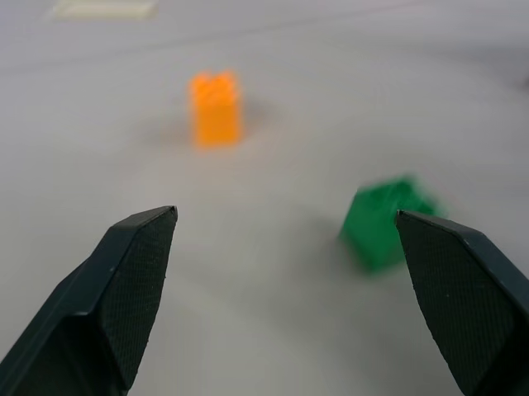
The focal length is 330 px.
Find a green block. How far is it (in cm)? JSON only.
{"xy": [372, 208], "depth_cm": 14.8}
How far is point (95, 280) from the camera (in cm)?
6.1
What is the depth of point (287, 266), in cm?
14.9
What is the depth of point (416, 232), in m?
0.090
